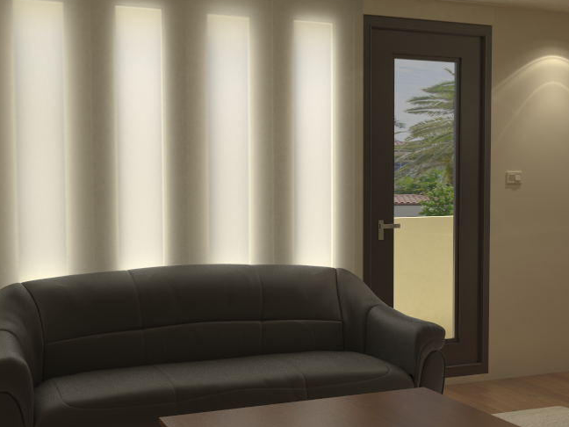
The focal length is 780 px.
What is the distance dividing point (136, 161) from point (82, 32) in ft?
2.52

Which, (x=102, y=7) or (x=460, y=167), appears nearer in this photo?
(x=102, y=7)

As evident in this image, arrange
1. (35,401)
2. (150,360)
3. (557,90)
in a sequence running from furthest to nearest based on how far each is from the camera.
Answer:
(557,90), (150,360), (35,401)

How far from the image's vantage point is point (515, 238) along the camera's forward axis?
5.57 metres

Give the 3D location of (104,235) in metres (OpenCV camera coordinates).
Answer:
(-1.03, 0.13, 4.39)

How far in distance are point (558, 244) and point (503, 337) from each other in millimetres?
803

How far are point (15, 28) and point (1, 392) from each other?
2.00 m

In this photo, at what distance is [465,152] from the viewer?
5409mm

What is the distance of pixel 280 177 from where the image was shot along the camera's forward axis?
481 centimetres

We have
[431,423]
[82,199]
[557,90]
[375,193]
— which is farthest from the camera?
[557,90]

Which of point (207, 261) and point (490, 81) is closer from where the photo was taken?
point (207, 261)

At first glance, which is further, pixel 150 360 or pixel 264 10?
pixel 264 10

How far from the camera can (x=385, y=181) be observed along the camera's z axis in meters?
5.16

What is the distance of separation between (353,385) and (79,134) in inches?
79.7

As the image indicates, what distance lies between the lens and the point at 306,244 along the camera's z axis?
4896 mm

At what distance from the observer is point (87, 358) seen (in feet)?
12.9

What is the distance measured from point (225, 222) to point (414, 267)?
4.68 feet

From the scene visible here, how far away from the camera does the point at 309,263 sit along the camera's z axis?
491 cm

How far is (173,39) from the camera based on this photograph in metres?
4.52

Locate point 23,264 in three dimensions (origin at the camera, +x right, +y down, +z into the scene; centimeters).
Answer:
(-143, 28, 422)

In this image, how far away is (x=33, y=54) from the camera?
13.8 ft

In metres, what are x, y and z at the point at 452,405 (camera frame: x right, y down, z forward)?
(0.67, 0.77, 3.12)

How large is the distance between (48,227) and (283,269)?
134 centimetres
